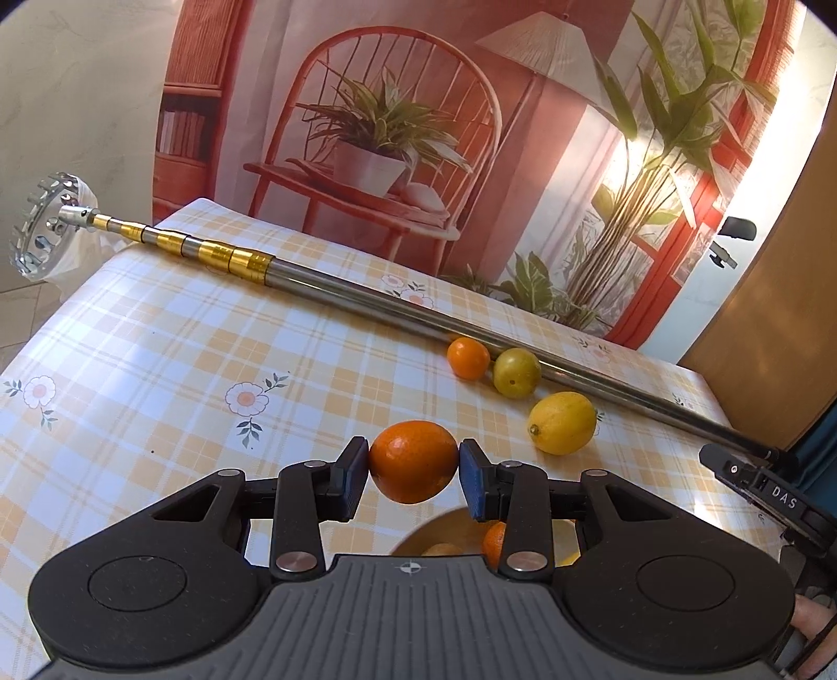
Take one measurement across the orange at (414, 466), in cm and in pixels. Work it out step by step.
Physical span ≈ 3.0 cm
Edges: (408, 420), (420, 502)
Span in the image = √((420 - 408)² + (502 - 420)²) = 83 px
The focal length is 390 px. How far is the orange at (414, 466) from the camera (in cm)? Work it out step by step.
Distance = focal length × physical span / span in the image = 390 × 3.0 / 83 = 14.1 cm
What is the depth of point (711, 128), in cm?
49.5
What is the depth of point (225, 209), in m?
0.469
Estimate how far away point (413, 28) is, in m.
0.505
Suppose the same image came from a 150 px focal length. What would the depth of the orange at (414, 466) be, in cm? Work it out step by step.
Distance = focal length × physical span / span in the image = 150 × 3.0 / 83 = 5.4 cm
